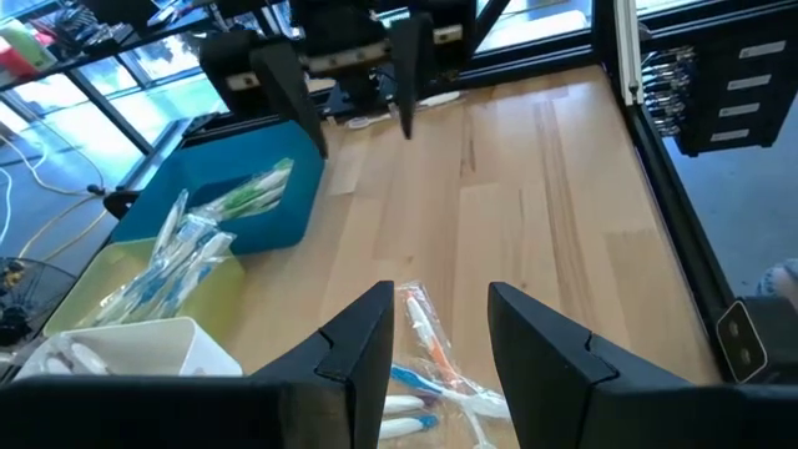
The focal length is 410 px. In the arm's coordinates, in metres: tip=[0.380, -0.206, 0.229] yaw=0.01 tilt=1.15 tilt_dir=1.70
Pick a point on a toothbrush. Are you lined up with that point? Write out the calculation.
Toothbrush: at (397, 428)
Spot straight below the gripper: below the image
Error right in the image ≈ -0.077 m
Error up in the image ≈ 0.048 m
Image right, in the arm's axes = (cos(yaw), sin(yaw)) = (cos(0.01), sin(0.01)) = (1.000, 0.010)
Image up, in the arm's axes = (-sin(yaw), cos(yaw)) = (-0.010, 1.000)
Move = error right · image right + error up · image up = -0.077 · (1.000, 0.010) + 0.048 · (-0.010, 1.000) = (-0.077, 0.047) m
Goal = tip + move = (0.380, -0.206) + (-0.077, 0.047) = (0.303, -0.159) m
Length of the move = √((-0.077)² + 0.047²) = 0.090 m
Lined up (within 0.02 m)? 0.090 ≥ 0.02, so no
